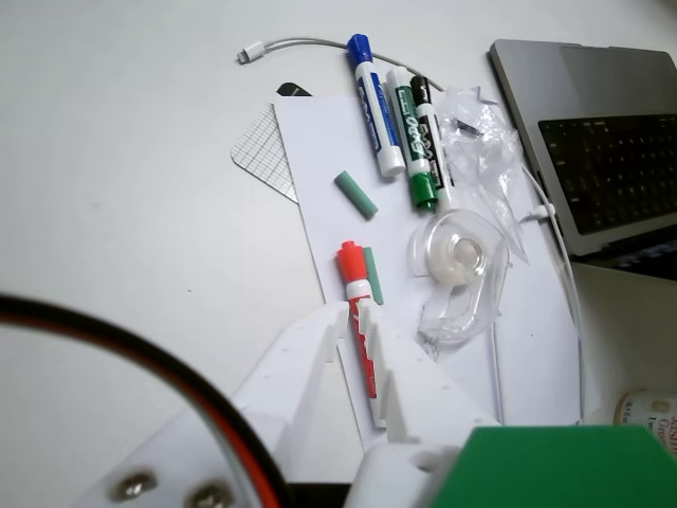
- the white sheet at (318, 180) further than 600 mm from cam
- No
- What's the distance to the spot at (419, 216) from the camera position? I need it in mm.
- It's roughly 292 mm from the lens.
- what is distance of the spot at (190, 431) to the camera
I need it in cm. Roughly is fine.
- The camera is 7 cm from the spot at (190, 431).
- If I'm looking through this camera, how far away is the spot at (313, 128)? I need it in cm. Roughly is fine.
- Maybe 28 cm.
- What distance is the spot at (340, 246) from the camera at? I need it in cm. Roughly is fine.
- 26 cm or so.
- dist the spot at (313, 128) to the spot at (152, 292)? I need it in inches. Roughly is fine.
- Around 6 in.
